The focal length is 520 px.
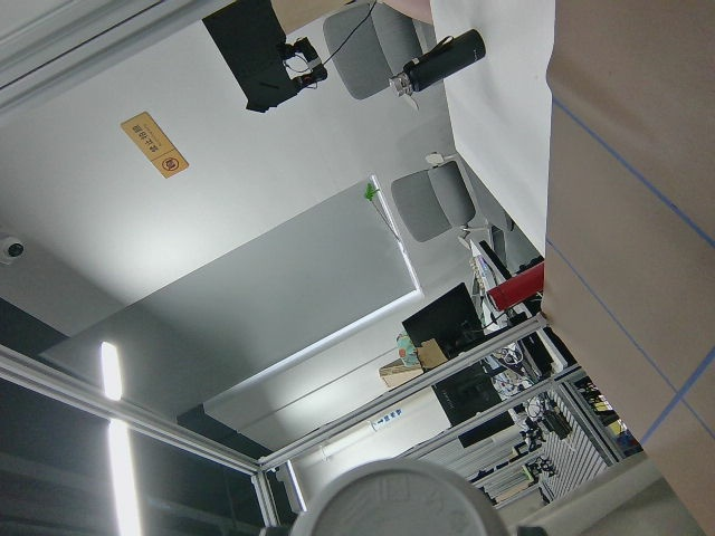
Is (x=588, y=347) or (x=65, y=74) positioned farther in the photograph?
(x=588, y=347)

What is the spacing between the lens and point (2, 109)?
46.7cm

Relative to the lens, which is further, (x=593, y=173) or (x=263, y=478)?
(x=263, y=478)

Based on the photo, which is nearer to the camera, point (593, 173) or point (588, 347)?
point (593, 173)

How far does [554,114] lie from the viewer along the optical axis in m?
0.823

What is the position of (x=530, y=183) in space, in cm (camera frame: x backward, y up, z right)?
(-134.9, 21.6, 44.7)

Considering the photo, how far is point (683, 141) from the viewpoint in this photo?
0.577m

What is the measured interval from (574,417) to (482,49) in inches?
52.37

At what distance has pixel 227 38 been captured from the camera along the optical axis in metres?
1.165

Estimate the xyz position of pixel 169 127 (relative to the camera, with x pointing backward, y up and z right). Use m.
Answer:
(-2.750, 0.738, -1.009)

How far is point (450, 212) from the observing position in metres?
3.181

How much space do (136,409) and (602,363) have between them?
3.338ft

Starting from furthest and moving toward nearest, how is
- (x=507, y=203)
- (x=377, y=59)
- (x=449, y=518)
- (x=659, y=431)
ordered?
(x=377, y=59) > (x=507, y=203) > (x=659, y=431) > (x=449, y=518)

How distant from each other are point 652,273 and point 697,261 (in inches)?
4.72

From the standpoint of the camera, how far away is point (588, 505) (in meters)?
1.651

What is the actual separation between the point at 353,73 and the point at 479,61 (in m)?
1.498

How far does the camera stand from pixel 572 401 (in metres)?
1.875

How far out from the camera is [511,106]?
1.225 metres

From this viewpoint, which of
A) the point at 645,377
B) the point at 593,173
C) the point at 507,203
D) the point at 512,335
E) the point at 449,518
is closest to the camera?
the point at 449,518

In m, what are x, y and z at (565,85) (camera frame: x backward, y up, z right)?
(-0.746, 0.262, 0.299)

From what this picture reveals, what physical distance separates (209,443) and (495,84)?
1095 mm

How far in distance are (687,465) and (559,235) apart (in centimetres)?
52.1

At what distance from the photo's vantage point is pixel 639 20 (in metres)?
0.547
